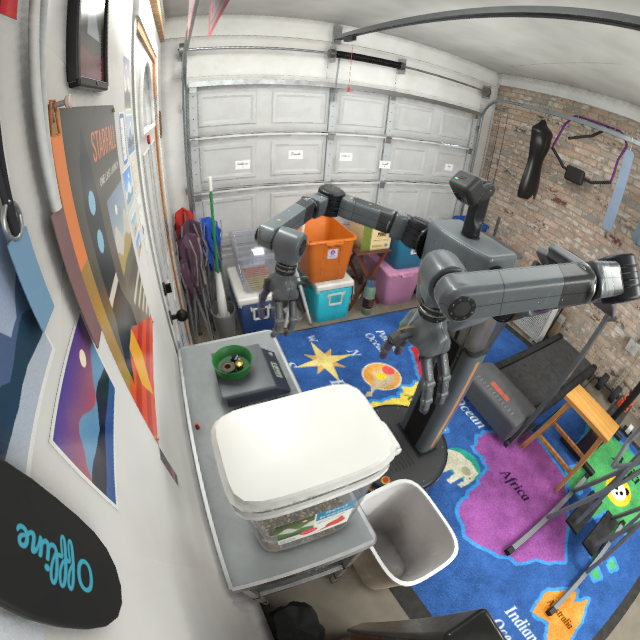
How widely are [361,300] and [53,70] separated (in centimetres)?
319.4

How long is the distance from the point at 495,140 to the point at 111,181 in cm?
407.2

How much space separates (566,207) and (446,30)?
6.770 feet

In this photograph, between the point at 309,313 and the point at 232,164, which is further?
the point at 309,313

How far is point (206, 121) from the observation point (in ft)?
7.00

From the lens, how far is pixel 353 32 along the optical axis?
1.77 metres

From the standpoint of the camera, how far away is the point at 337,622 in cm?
112.4

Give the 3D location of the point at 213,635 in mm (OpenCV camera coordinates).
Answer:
(-165, 488, 325)

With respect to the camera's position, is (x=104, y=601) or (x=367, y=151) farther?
(x=367, y=151)

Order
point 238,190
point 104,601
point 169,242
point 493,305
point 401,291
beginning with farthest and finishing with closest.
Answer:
point 401,291
point 238,190
point 169,242
point 493,305
point 104,601

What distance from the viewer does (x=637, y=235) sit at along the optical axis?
1.72m

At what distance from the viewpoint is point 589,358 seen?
261.1cm

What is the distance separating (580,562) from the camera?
1.20 meters

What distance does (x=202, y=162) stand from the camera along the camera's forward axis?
2319 mm

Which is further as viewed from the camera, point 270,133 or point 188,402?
point 270,133

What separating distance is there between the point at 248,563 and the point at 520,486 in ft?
6.24

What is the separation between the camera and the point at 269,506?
429 mm

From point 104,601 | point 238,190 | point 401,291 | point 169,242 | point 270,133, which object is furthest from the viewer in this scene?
point 401,291

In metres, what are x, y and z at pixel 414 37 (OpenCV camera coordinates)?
(0.827, -2.472, 2.062)

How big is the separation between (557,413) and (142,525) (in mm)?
2253

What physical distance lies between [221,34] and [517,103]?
2814 millimetres

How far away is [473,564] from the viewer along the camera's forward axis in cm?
133.8

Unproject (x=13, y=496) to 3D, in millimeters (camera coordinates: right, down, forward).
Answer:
(-143, 82, 90)
